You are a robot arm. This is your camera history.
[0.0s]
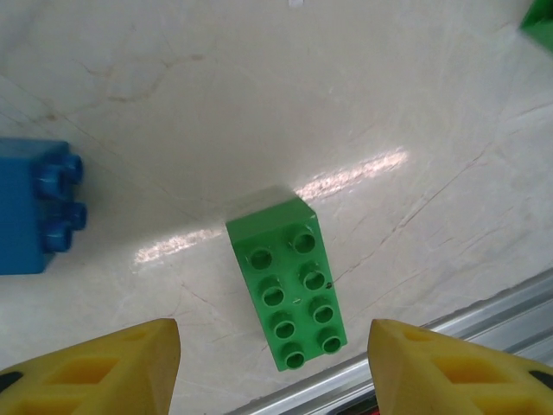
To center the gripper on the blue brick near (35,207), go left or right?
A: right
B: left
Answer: B
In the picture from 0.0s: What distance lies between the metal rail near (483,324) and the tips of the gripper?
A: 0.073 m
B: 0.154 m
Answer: B
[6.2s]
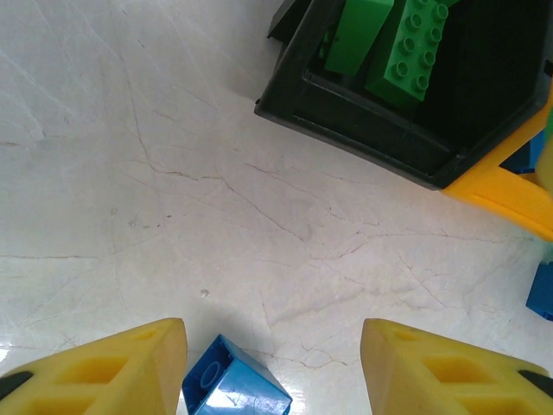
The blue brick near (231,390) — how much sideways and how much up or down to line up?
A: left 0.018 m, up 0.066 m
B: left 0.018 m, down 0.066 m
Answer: B
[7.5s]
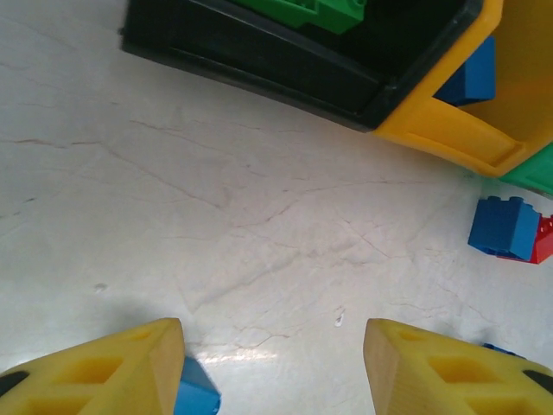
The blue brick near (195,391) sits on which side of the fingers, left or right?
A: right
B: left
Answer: B
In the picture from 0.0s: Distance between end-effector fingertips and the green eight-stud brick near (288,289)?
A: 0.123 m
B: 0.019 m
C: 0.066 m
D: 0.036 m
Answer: D
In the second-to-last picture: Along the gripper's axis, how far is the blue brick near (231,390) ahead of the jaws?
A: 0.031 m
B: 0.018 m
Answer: A
